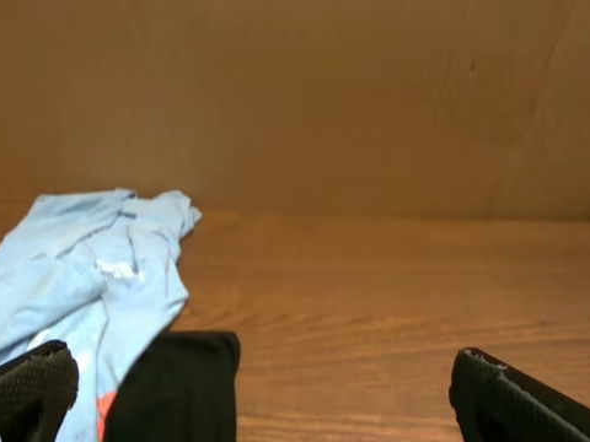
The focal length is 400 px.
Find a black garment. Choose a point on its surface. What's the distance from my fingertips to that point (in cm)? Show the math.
Where the fingertips would meet: pixel (260, 363), depth ≈ 9.5 cm
Black garment: pixel (173, 404), depth ≈ 28.4 cm
Ahead = object depth - fingertip depth = 28.4 - 9.5 = 18.9 cm
Right of the fingertips ≈ -6.4 cm
Down from the fingertips ≈ 9.7 cm
Total distance = sqrt(ahead^2 + right^2 + down^2) = sqrt(18.9^2 + (-6.4)^2 + 9.7^2) = 22.2 cm
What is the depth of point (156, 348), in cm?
33.9
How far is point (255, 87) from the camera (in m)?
0.54
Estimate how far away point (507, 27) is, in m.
0.49
